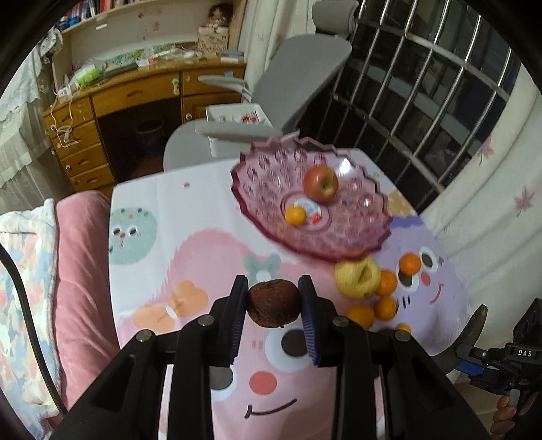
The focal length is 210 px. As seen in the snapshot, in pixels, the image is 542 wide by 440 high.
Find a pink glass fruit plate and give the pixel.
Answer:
(342,234)

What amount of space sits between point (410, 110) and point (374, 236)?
51.7 centimetres

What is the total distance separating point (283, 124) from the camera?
60.1cm

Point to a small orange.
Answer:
[295,216]

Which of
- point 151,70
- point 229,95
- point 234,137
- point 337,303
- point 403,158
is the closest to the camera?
point 337,303

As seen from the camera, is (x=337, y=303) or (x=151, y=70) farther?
(x=151, y=70)

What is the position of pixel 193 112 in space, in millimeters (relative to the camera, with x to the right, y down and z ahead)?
(-418, -638, 953)

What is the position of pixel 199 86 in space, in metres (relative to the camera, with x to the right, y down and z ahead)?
(-0.363, -0.738, 0.843)

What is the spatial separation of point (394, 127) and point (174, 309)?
769 millimetres

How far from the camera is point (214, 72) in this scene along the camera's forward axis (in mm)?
810

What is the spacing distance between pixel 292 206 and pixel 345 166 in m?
0.160

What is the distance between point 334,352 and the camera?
0.219ft

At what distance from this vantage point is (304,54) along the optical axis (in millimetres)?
528

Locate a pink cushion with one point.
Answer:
[81,288]

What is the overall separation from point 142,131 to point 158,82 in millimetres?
558

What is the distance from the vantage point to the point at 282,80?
2.058ft

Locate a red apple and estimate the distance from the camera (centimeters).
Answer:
(320, 183), 34.7 centimeters

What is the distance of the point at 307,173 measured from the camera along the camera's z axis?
362 millimetres

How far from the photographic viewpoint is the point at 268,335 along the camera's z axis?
9.67 inches

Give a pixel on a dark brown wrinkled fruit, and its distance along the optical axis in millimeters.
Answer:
[273, 302], 105 millimeters

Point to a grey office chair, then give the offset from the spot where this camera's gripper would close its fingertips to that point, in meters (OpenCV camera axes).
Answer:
[288, 85], offset (0.063, -0.533, 0.462)

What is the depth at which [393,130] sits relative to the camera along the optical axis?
0.561 m

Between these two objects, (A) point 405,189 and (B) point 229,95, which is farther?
(B) point 229,95
